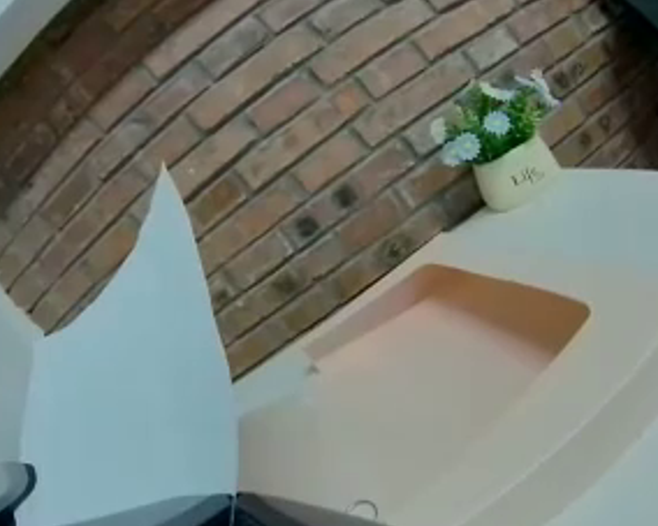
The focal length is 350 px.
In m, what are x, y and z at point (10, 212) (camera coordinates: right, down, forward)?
(-0.552, -0.117, 0.465)

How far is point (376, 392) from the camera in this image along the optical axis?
1.180 ft

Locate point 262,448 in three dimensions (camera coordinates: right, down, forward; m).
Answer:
(-0.071, 0.220, 0.374)

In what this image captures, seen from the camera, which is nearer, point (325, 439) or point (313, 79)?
point (325, 439)

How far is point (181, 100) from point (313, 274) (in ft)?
1.15

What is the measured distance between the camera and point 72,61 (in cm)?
45.2

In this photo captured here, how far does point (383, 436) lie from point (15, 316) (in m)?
0.66

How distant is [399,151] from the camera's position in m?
0.58

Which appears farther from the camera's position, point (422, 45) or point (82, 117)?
point (422, 45)

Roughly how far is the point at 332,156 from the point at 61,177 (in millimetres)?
451

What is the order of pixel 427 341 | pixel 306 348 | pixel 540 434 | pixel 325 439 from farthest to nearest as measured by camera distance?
pixel 306 348 → pixel 427 341 → pixel 325 439 → pixel 540 434

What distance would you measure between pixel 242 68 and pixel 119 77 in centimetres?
19.8

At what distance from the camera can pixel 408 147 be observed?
22.75 inches

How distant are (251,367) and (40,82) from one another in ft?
2.06

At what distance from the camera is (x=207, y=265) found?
550 mm

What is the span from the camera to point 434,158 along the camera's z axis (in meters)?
0.59

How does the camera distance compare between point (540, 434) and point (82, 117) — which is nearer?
point (540, 434)

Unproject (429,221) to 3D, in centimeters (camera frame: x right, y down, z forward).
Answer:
(16.8, -7.0, 60.3)

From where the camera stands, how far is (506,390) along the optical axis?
10.53 inches

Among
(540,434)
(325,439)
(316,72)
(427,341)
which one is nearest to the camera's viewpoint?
(540,434)

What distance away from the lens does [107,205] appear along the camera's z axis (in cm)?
50.3

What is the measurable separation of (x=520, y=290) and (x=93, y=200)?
1.945 ft

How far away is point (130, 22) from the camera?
46.4 centimetres
